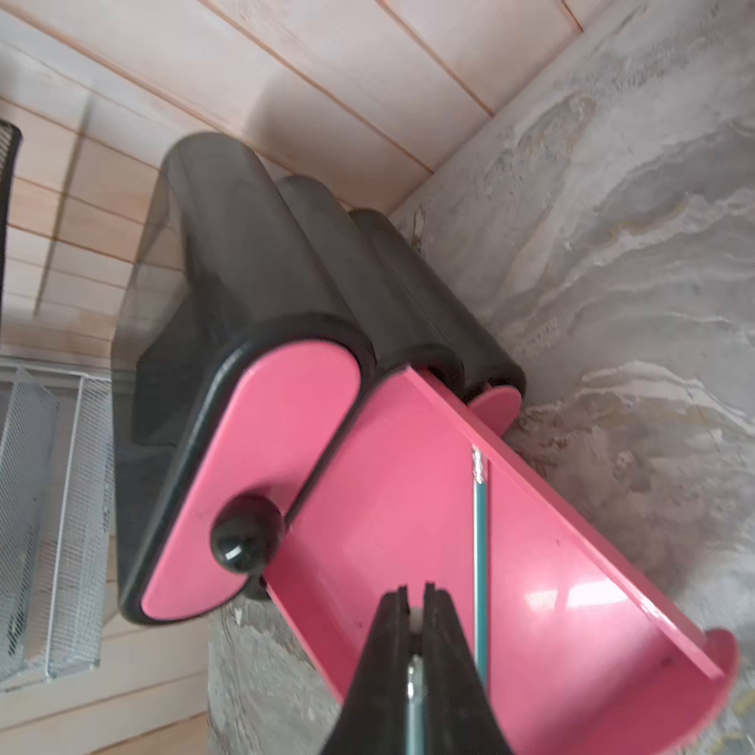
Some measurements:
How wide does the hand have to open to take the round black knob at (x=248, y=530)?
2.8 centimeters
How much distance separates the camera from the round black knob at (x=248, y=530)?
18.0 centimeters
